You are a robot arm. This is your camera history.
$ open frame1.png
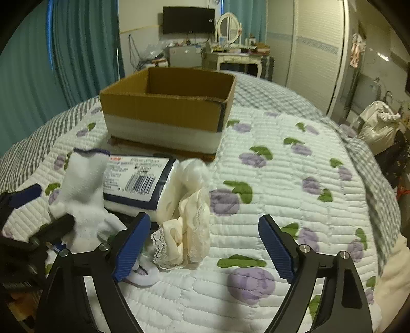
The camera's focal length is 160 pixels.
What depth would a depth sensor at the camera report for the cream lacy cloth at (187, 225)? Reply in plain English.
That's 0.140 m.
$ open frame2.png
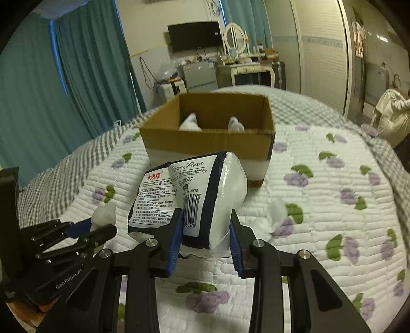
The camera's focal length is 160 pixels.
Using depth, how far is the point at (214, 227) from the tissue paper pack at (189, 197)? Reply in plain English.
Just about 0.030 m.
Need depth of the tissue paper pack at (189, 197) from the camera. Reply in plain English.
It's 0.119 m away.
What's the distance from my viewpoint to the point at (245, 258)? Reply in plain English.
It's roughly 0.068 m from the lens.
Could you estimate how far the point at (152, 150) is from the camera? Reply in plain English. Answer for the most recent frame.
It's about 0.260 m away.
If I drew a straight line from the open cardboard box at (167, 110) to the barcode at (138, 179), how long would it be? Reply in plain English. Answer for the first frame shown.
Straight line: 0.103 m.
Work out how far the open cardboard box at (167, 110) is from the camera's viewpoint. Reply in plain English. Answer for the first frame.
Maybe 0.200 m.
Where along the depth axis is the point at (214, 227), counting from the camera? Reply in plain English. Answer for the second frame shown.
That's 0.101 m.
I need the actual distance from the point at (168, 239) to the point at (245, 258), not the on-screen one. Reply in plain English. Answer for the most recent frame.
Somewhere around 0.042 m.
